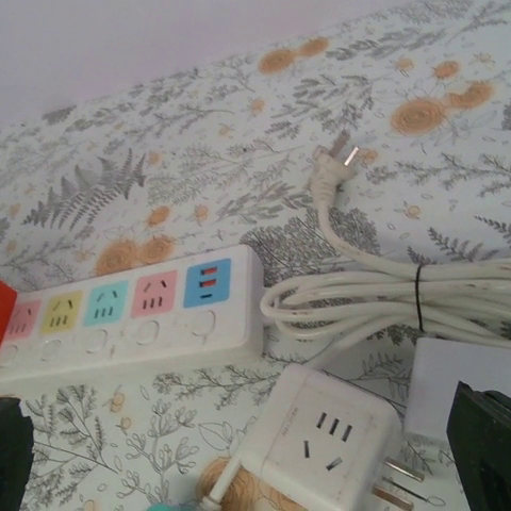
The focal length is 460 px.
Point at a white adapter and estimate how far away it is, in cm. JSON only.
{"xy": [322, 441], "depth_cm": 20.4}
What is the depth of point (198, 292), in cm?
31.2
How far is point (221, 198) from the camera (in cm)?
39.7
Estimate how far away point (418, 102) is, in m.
0.368
